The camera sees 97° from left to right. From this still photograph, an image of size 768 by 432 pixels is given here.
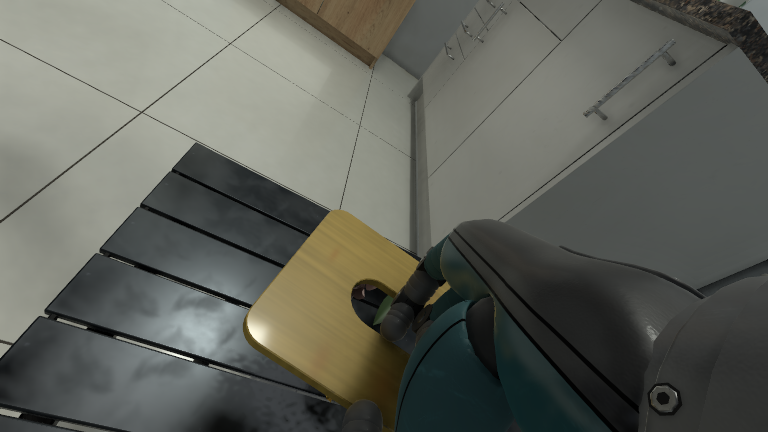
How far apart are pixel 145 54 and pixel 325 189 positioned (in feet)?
2.218

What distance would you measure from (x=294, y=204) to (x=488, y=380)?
380mm

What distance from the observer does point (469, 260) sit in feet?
0.353

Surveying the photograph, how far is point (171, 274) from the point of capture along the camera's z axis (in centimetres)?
29.7

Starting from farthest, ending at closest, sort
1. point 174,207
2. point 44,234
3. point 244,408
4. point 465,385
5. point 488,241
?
point 44,234, point 174,207, point 244,408, point 488,241, point 465,385

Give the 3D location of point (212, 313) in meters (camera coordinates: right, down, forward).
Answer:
(-0.148, 0.084, 0.297)

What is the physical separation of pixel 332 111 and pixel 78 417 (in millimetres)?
1401

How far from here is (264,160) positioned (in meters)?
1.067

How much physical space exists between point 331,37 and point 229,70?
0.914 m

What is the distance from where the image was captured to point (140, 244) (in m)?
0.297

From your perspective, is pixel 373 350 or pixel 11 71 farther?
pixel 11 71

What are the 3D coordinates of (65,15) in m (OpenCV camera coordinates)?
(-0.891, -0.561, 0.960)

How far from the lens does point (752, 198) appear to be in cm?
71.0

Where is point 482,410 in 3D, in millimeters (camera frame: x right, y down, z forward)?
(23, 46, 80)

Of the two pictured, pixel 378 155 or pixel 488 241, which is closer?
pixel 488 241

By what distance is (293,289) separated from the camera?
0.549ft

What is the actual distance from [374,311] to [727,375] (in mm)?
379

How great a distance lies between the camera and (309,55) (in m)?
1.691

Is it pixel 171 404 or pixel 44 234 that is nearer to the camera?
pixel 171 404

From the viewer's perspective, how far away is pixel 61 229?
645 millimetres

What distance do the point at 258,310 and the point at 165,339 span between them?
17.0 cm

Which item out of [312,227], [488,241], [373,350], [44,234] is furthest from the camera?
[44,234]

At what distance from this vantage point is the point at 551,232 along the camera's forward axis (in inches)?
31.88
